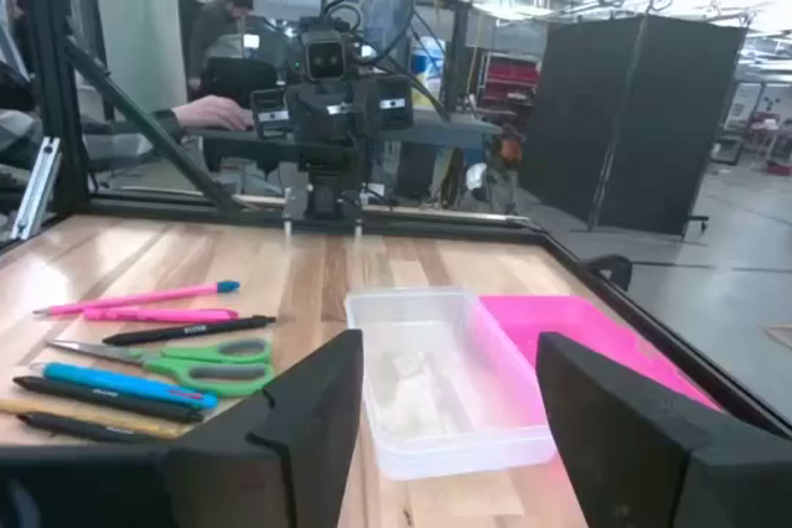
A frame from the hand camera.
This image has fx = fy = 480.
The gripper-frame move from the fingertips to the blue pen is 23.5 cm left, 14.0 cm down and 19.8 cm forward.
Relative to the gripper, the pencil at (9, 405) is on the left.
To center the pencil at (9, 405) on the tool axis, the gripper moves 27.9 cm left and 14.3 cm down.
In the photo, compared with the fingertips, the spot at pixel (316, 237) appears higher.
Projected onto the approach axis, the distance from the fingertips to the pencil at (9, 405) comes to 17.0 cm.
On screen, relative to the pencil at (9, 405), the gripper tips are higher.
